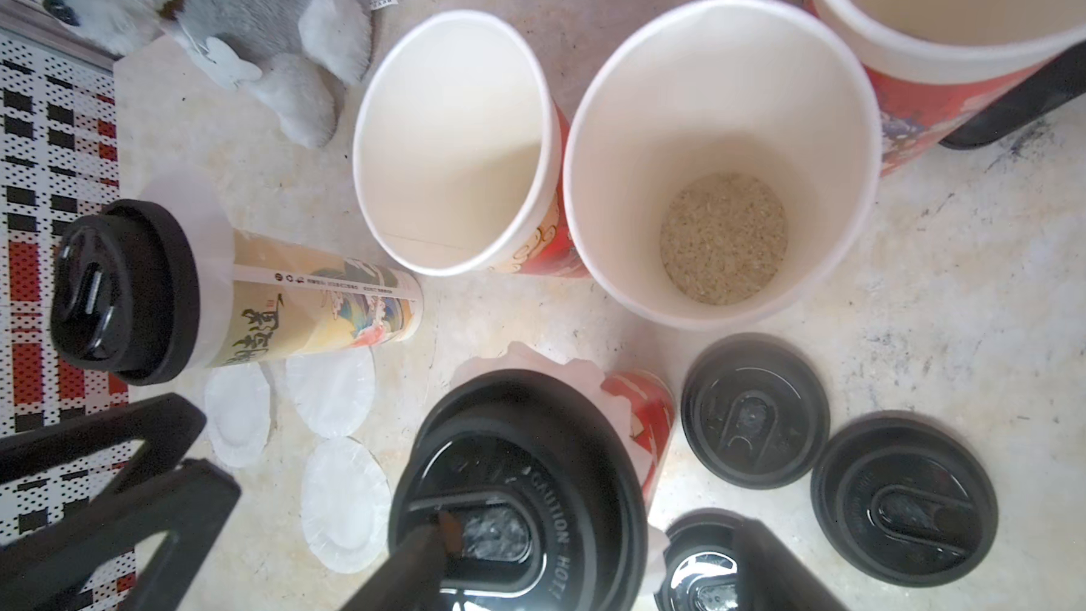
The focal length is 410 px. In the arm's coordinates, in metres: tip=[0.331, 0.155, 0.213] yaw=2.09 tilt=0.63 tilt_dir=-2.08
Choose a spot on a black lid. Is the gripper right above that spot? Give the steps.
Black lid: pixel (901, 489)
Going straight down, the gripper lands at: (611, 527)
Error right in the picture ≈ 0.118 m
Error up in the picture ≈ -0.024 m (measured in the arm's xy plane; from this camera angle, the point appears above the landing spot)
Picture right, in the arm's axes = (cos(yaw), sin(yaw)) = (cos(2.09), sin(2.09)) = (-0.496, 0.868)
Picture up, in the arm's axes = (-sin(yaw), cos(yaw)) = (-0.868, -0.496)
Move = error right * picture right + error up * picture up = 0.118 * (-0.496, 0.868) + (-0.024) * (-0.868, -0.496) = (-0.038, 0.114) m
Target = tip + move = (0.331, 0.155) + (-0.038, 0.114) = (0.293, 0.269) m
Length of the move = sqrt((-0.038)^2 + 0.114^2) = 0.120 m
Lined up (within 0.02 m)? 0.120 >= 0.02, so no
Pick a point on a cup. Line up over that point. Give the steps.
Cup: pixel (460, 135)
Going straight down, the gripper lands at: (611, 527)
Error right in the picture ≈ -0.091 m
Error up in the picture ≈ 0.145 m
Picture right, in the arm's axes = (cos(yaw), sin(yaw)) = (cos(2.09), sin(2.09)) = (-0.496, 0.868)
Picture up, in the arm's axes = (-sin(yaw), cos(yaw)) = (-0.868, -0.496)
Move = error right * picture right + error up * picture up = -0.091 * (-0.496, 0.868) + 0.145 * (-0.868, -0.496) = (-0.081, -0.151) m
Target = tip + move = (0.331, 0.155) + (-0.081, -0.151) = (0.250, 0.004) m
Length of the move = sqrt((-0.081)^2 + (-0.151)^2) = 0.171 m
Lined up before moving (within 0.02 m)? 0.171 >= 0.02, so no
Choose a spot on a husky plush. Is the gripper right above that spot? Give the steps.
Husky plush: pixel (258, 26)
Going straight down, the gripper lands at: (611, 527)
Error right in the picture ≈ -0.313 m
Error up in the picture ≈ 0.283 m
Picture right, in the arm's axes = (cos(yaw), sin(yaw)) = (cos(2.09), sin(2.09)) = (-0.496, 0.868)
Picture up, in the arm's axes = (-sin(yaw), cos(yaw)) = (-0.868, -0.496)
Move = error right * picture right + error up * picture up = -0.313 * (-0.496, 0.868) + 0.283 * (-0.868, -0.496) = (-0.090, -0.412) m
Target = tip + move = (0.331, 0.155) + (-0.090, -0.412) = (0.241, -0.257) m
Length of the move = sqrt((-0.090)^2 + (-0.412)^2) = 0.422 m
Lined up (within 0.02 m)? 0.422 >= 0.02, so no
